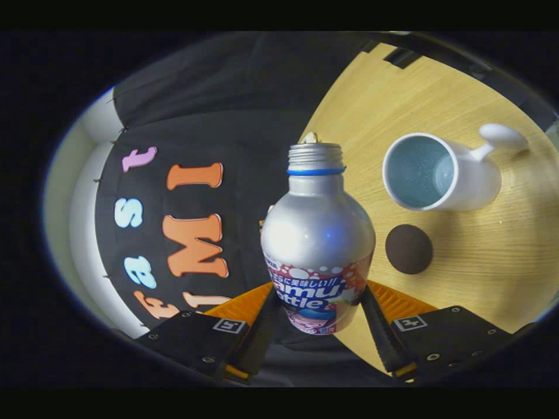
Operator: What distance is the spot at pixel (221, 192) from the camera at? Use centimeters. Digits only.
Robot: 64.9
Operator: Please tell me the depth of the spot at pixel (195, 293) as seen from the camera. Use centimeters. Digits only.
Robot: 63.3
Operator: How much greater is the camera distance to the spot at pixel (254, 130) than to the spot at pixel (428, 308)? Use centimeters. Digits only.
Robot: 58.7
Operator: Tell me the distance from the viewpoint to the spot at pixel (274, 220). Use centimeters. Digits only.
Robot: 9.5
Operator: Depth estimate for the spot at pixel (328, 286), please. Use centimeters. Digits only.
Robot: 8.8
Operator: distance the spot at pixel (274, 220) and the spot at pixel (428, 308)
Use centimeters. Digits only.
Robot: 10.3
